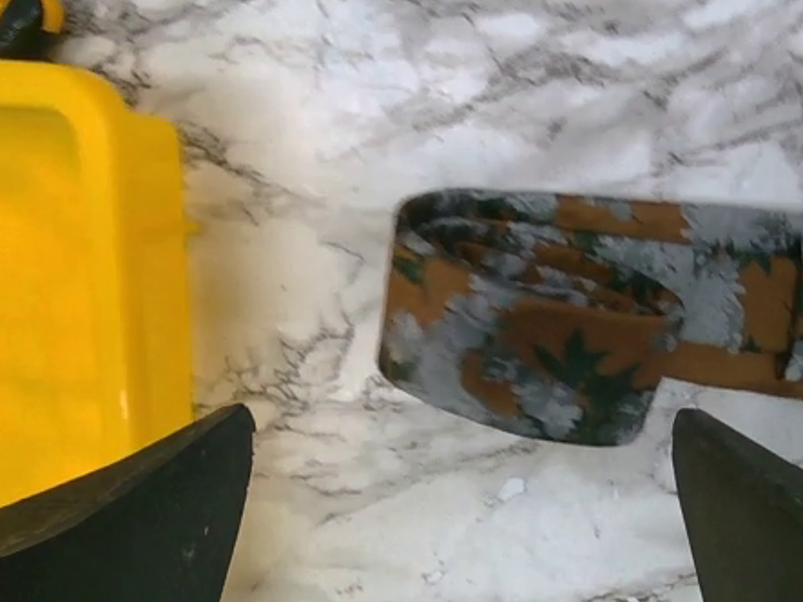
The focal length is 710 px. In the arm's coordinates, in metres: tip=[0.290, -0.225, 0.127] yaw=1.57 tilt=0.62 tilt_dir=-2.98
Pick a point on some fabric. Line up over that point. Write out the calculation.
Fabric: pixel (542, 310)
Spot straight below the gripper: (493, 348)
Gap right in the image ≈ 0.014 m
Gap up in the image ≈ 0.012 m
Image right, in the arm's axes = (cos(yaw), sin(yaw)) = (cos(1.57), sin(1.57)) = (0.001, 1.000)
Image up, in the arm's axes = (-sin(yaw), cos(yaw)) = (-1.000, 0.001)
Move = gap right × image right + gap up × image up = 0.014 × (0.001, 1.000) + 0.012 × (-1.000, 0.001) = (-0.012, 0.014) m
New position = tip + move = (0.290, -0.225) + (-0.012, 0.014) = (0.278, -0.211) m
Length of the move = √((-0.012)² + 0.014²) = 0.018 m
Lined up before moving (within 0.02 m)? 0.018 < 0.02, so yes
